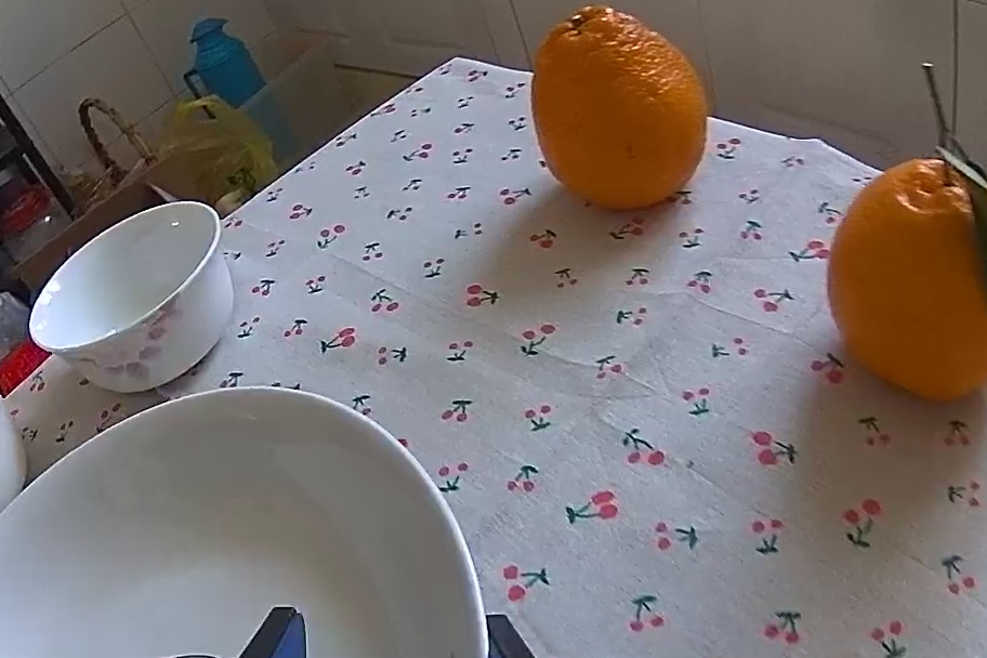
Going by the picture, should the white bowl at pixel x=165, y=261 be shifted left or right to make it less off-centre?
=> Right.
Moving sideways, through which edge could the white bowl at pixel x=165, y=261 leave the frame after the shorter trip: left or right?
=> Left.
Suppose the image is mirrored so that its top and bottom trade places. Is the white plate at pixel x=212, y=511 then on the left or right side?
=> Left.
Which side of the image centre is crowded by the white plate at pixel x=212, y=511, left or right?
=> Left.
